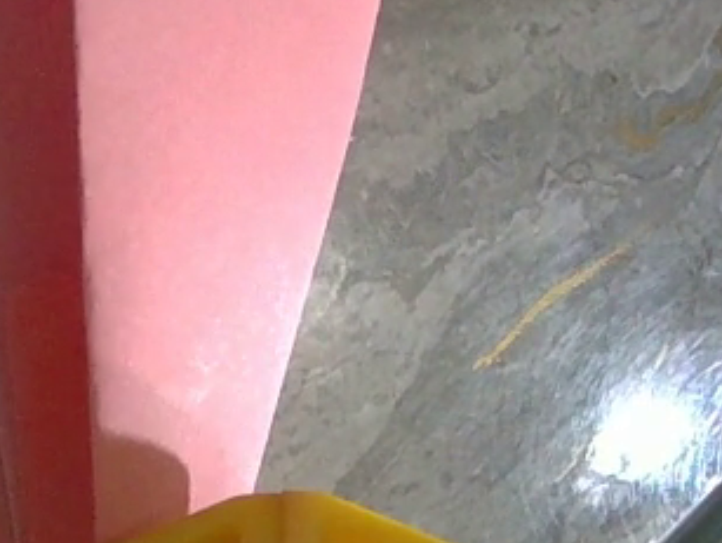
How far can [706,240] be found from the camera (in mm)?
165

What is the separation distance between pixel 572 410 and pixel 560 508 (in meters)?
0.018

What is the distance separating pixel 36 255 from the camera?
0.261 feet

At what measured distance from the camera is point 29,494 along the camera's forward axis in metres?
0.088

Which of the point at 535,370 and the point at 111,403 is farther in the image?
the point at 535,370

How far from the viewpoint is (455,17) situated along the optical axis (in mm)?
114

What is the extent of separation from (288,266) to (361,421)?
2.9 cm

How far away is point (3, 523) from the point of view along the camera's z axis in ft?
0.300

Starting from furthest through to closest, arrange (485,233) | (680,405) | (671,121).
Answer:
(680,405) → (671,121) → (485,233)

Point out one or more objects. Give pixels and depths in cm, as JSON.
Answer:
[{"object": "paper", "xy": [205, 106], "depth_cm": 8.4}]

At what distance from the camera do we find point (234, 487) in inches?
4.20

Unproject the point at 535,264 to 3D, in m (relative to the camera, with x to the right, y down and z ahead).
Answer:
(0.025, -0.001, 0.137)

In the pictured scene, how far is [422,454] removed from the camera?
5.20 inches

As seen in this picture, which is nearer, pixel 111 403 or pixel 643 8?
pixel 111 403

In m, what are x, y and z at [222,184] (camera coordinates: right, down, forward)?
(-0.014, -0.008, 0.089)

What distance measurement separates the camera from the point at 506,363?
13.9 centimetres

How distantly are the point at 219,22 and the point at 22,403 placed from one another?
4.0 cm

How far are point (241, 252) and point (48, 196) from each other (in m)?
0.023
